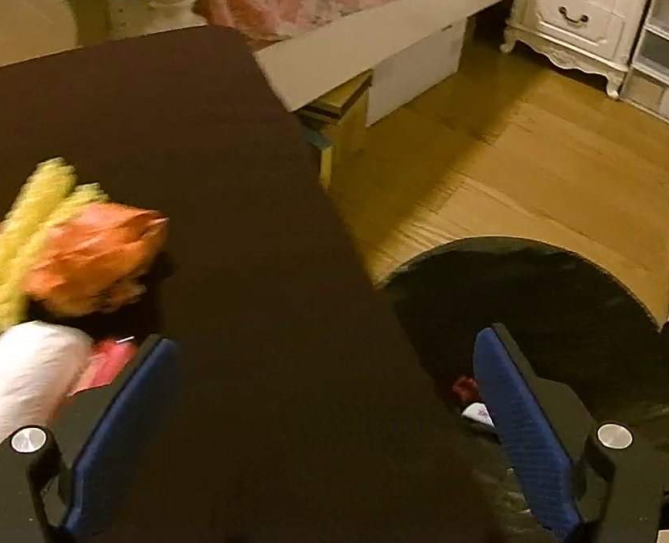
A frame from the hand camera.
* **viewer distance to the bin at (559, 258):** 405 mm.
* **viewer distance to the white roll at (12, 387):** 128 mm.
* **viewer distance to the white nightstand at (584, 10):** 1508 mm.
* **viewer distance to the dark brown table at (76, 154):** 262 mm.
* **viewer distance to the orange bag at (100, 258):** 166 mm.
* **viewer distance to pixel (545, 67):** 1765 mm.
